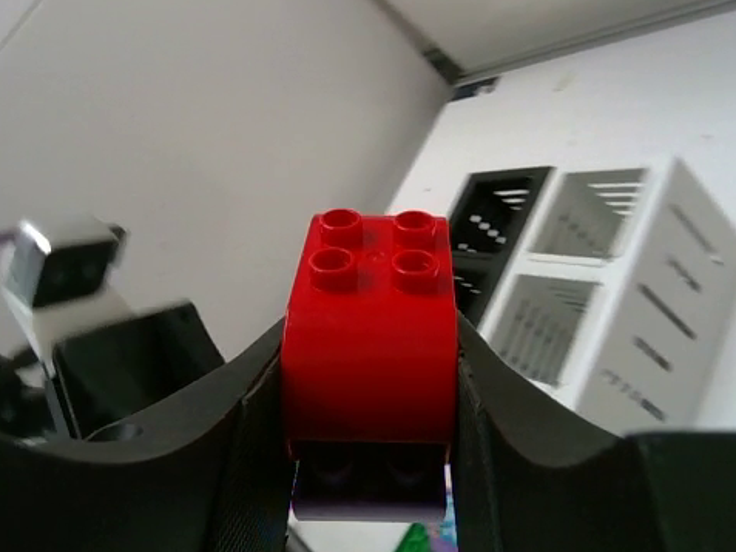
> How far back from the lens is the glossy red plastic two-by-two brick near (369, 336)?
About 11.0 centimeters.
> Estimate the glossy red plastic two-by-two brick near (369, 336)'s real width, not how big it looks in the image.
About 3.2 centimeters.
